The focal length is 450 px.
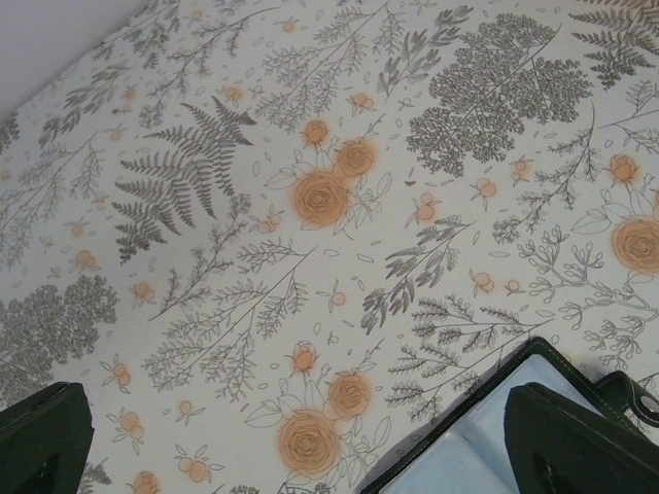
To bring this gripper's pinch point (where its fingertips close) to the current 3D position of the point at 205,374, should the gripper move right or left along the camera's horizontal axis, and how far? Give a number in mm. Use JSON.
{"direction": "left", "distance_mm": 82}

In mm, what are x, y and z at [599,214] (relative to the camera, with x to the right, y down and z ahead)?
(185, -22, 322)

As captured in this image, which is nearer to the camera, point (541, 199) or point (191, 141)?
point (541, 199)

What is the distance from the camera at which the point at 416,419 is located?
293 mm

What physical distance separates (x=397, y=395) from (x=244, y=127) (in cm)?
23.6

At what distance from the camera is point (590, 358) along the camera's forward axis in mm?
297

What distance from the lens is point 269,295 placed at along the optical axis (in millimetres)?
322

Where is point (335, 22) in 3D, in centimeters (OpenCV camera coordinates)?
(0.4, -19.3, 38.2)

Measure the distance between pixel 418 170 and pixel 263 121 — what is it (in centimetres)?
13.0

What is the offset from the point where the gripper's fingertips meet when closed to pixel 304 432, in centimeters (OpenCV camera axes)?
(-1.1, 8.9, 20.0)

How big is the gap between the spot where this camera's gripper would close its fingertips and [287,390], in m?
0.219

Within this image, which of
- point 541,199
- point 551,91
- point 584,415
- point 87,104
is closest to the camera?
point 584,415

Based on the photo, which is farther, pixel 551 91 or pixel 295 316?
pixel 551 91

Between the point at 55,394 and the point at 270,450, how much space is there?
240 mm

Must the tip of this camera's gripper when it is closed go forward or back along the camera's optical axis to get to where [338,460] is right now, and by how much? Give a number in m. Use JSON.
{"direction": "forward", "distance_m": 0.194}

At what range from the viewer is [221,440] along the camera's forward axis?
29.7 cm

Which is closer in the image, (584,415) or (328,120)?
(584,415)

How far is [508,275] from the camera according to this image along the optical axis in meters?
0.315

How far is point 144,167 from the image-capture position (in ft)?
1.173

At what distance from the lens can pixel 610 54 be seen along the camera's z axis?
354 mm

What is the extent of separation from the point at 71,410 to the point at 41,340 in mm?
297

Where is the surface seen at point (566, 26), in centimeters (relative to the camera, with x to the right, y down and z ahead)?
(18.5, -17.3, 36.3)

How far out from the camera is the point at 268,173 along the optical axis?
34.8cm

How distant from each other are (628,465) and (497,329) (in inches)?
9.93

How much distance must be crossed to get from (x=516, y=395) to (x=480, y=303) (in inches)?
8.89

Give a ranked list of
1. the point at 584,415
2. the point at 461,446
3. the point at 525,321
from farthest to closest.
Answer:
1. the point at 525,321
2. the point at 461,446
3. the point at 584,415

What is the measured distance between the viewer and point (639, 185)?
32.5 cm
